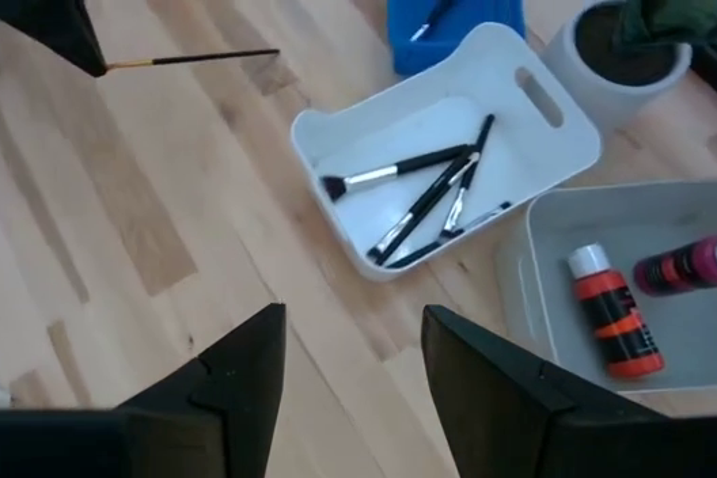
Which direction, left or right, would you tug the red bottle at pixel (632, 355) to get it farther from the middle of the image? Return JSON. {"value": "right"}
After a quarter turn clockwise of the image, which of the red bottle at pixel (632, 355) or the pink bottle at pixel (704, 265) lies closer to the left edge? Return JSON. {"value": "the red bottle"}
